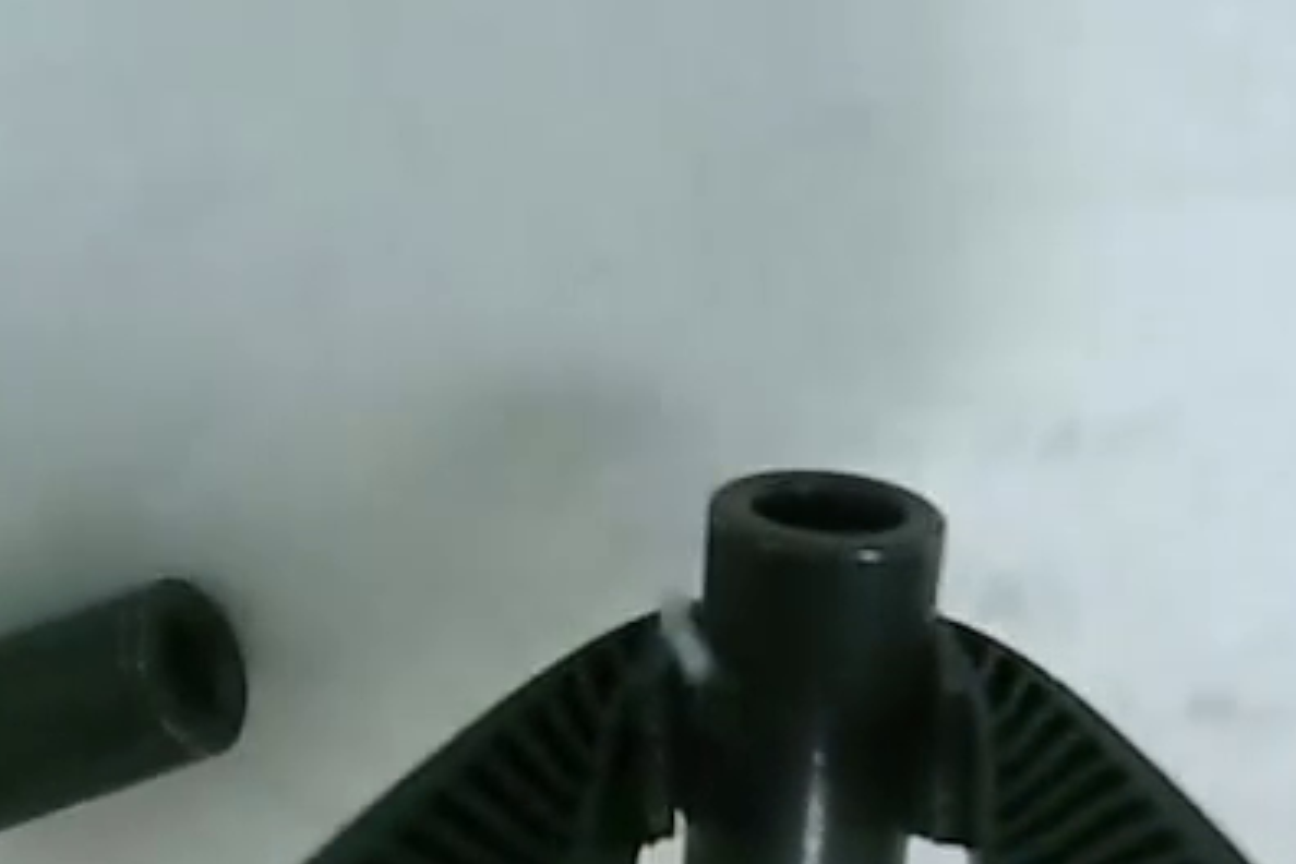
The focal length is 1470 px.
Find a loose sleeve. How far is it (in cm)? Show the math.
Pixel: (37, 715)
Edge pixels: (0, 638), (61, 811)
Size in pixels = √((61 − 0)² + (811 − 638)²) = 183 px
Actual size ≈ 1.6 cm
Distance = focal length × actual size / size in pixels = 1470 × 1.6 / 183 = 12.9 cm
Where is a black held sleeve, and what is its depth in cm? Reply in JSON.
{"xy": [819, 754], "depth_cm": 11.2}
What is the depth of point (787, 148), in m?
0.125
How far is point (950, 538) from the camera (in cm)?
13.4
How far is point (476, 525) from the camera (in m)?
0.135
